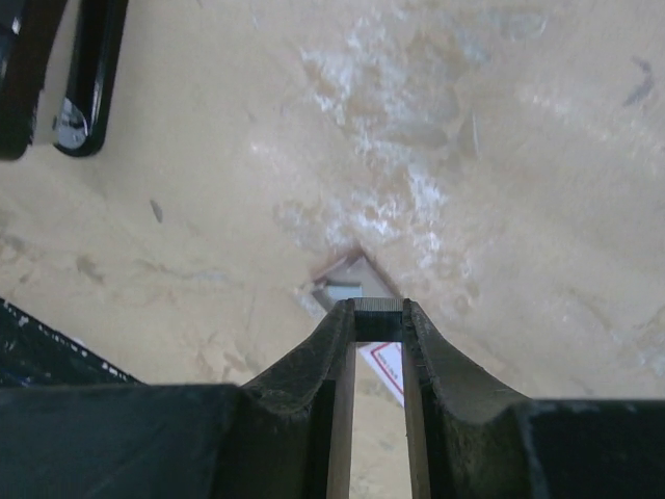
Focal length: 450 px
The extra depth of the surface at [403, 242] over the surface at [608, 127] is 5 centimetres.
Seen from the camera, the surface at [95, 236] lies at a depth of 32 centimetres.
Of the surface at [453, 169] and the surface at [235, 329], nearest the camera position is the surface at [453, 169].
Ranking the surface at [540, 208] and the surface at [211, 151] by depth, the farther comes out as the surface at [211, 151].
